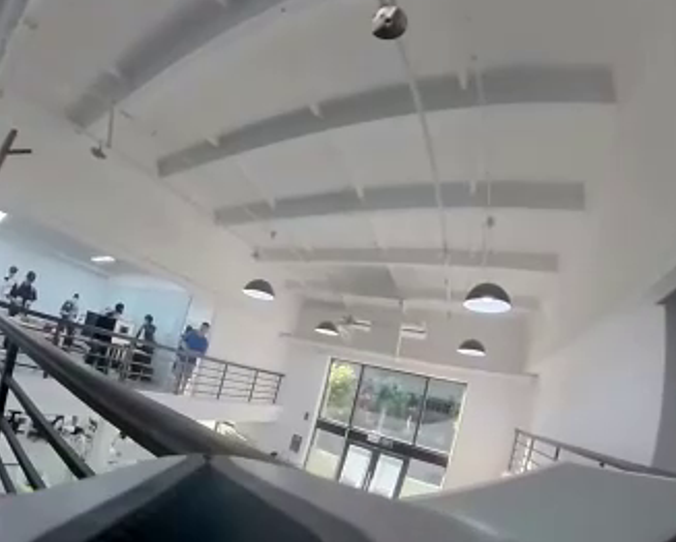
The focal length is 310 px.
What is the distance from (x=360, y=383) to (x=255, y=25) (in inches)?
224.39

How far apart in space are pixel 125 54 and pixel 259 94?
4.783ft

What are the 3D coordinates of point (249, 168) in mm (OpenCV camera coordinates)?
(-1193, -1495, 4283)

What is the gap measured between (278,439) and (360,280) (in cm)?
351.2

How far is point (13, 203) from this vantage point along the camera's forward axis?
8.394 feet

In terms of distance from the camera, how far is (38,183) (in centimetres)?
280.3

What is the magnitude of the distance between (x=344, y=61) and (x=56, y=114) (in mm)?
3609

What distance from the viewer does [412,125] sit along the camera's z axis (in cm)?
338.7

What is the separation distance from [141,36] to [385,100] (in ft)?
7.978

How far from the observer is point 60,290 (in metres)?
3.543

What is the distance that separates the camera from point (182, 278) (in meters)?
4.787

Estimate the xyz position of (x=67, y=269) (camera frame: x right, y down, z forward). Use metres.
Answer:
(-4.208, -0.123, 3.661)

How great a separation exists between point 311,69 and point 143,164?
9.767 ft

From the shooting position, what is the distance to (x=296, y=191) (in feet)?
15.815

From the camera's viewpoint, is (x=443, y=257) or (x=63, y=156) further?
(x=443, y=257)

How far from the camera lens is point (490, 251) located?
5107 millimetres

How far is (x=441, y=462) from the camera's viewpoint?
5.234 meters

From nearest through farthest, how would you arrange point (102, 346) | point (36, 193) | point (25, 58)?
point (25, 58) < point (36, 193) < point (102, 346)

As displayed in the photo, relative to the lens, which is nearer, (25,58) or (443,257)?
(25,58)

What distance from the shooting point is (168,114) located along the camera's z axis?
3.263m

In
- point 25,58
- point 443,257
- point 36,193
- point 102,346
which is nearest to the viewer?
point 25,58

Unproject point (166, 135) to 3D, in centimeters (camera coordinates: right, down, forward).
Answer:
(-217.5, -193.6, 363.7)

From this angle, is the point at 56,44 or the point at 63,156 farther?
the point at 63,156
